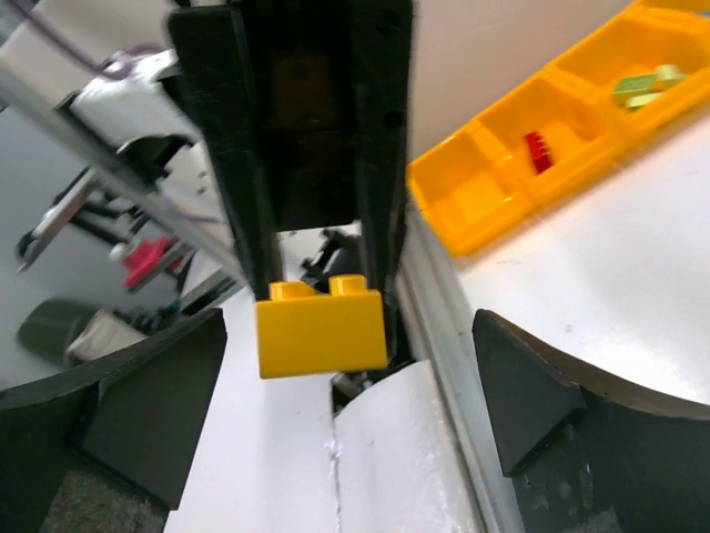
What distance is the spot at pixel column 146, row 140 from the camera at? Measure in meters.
The spot at pixel column 146, row 140 sits about 0.446 m away.

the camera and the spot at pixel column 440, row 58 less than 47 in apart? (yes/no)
Yes

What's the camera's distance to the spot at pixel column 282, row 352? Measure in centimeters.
Looks like 10.7 cm.

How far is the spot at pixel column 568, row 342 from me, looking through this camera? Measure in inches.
Roughly 16.6 in from the viewpoint.

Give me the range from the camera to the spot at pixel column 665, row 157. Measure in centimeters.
The camera is 48.6 cm from the spot at pixel column 665, row 157.

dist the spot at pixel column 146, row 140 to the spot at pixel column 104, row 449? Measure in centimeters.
I'd say 43.5 cm.

